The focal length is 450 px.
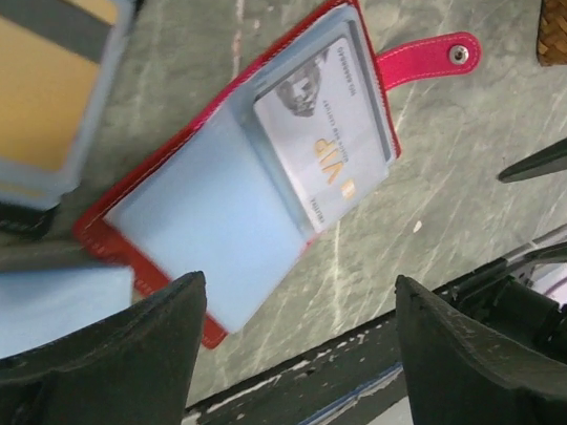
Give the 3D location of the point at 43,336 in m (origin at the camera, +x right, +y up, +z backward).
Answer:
(-0.084, -0.044, -0.164)

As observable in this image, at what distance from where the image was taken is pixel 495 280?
0.473 meters

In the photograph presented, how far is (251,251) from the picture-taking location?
214mm

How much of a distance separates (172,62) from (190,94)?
1.4 cm

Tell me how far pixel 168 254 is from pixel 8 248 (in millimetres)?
53

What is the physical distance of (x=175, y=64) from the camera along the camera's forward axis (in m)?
0.172

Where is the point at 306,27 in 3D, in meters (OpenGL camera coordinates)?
(0.010, 0.080, -0.199)

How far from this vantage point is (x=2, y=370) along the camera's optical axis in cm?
7.4

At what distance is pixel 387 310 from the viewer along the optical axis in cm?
35.3

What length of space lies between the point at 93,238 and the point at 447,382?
132mm

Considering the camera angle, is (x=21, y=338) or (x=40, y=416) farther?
(x=21, y=338)

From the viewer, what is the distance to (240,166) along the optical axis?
0.635 ft

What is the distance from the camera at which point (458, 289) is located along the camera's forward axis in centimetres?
43.3

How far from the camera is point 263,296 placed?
23.0cm

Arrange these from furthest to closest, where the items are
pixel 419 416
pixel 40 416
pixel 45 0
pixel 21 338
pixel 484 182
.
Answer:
pixel 484 182
pixel 21 338
pixel 45 0
pixel 419 416
pixel 40 416

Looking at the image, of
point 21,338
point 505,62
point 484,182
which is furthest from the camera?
point 484,182

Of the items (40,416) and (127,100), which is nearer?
(40,416)

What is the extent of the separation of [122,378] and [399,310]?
84 mm

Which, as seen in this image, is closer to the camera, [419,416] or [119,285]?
[419,416]

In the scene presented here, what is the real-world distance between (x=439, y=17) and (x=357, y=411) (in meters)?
0.306

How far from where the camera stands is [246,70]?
0.190m

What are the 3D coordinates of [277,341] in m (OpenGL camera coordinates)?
(-0.003, -0.079, -0.275)

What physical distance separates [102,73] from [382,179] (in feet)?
0.534
